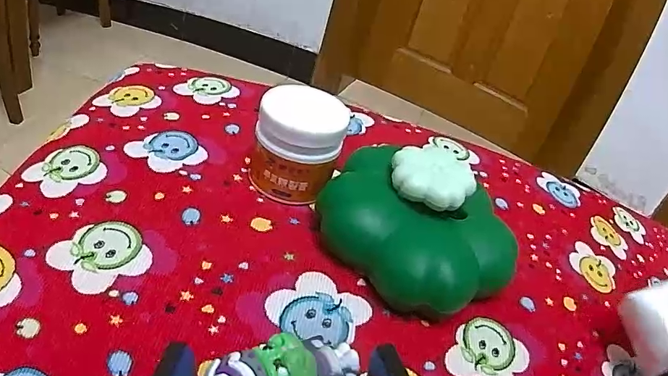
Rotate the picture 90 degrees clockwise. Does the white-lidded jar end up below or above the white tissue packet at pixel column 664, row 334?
above
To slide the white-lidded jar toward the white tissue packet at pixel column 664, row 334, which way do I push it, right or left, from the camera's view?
right
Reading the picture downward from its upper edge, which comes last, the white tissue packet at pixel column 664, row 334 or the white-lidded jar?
the white tissue packet
